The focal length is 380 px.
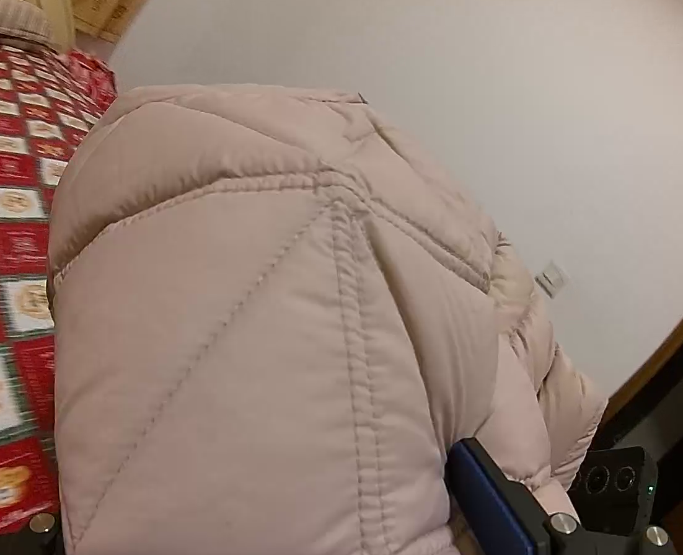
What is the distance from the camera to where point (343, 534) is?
0.063 m

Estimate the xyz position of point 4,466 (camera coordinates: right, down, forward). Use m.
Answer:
(-0.219, 0.116, 0.151)

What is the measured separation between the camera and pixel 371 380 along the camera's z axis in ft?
0.262

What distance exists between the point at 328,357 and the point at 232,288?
0.081 ft

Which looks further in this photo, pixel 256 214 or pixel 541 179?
pixel 541 179

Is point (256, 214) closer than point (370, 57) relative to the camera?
Yes

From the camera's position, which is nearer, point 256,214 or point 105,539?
point 105,539

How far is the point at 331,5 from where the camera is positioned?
1.330m

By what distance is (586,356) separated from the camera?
3.558 ft

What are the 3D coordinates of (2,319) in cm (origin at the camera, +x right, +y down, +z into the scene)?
(-28.4, 2.4, 22.5)

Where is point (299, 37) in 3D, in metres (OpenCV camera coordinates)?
(-0.146, -1.031, 1.383)

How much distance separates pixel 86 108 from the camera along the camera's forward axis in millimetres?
690

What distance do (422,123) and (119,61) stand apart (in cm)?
134.8

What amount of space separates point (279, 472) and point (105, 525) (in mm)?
37

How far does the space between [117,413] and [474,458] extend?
0.297ft

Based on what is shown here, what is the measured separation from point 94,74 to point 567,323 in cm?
189.1

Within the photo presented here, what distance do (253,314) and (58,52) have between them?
60.35 inches

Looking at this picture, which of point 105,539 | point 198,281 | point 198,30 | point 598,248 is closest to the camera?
point 105,539

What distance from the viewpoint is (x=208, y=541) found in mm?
53

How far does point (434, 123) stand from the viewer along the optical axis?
4.003 feet

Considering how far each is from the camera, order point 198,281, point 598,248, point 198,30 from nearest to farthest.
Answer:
point 198,281 → point 598,248 → point 198,30

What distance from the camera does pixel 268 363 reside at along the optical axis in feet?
0.235

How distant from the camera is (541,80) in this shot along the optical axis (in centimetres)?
107.5
